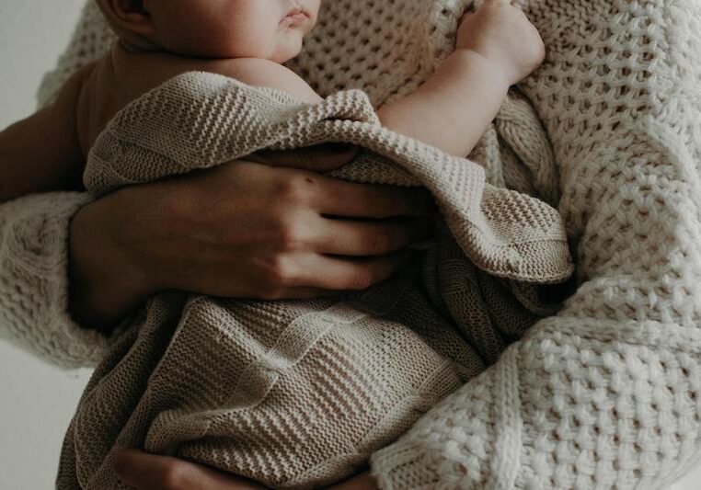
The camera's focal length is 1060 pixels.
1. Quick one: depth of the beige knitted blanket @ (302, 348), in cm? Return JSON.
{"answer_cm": 49.2}
